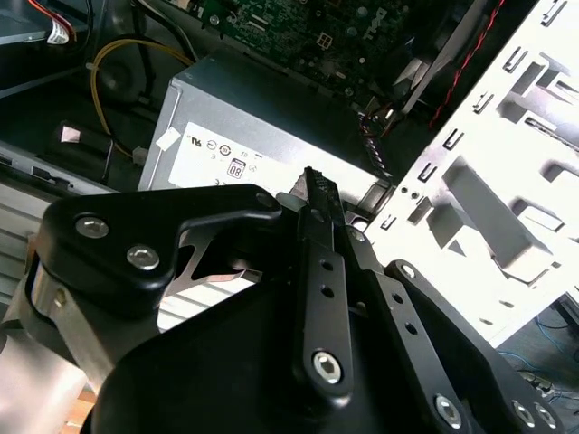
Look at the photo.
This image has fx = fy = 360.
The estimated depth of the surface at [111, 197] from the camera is 9 cm.
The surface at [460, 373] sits 9 cm from the camera.
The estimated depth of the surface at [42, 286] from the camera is 8 cm.
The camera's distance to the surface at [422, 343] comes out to 8 cm.
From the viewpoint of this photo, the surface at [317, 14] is 29 cm away.
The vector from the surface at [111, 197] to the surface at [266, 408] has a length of 6 cm.
